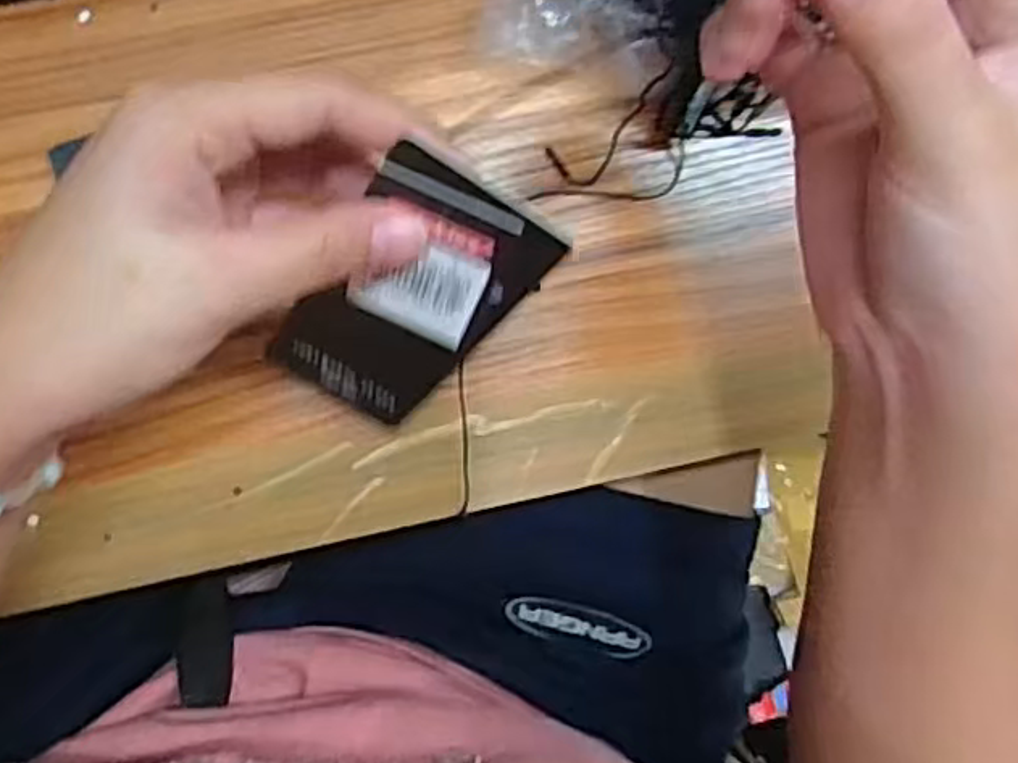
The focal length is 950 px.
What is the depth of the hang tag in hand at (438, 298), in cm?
26.1
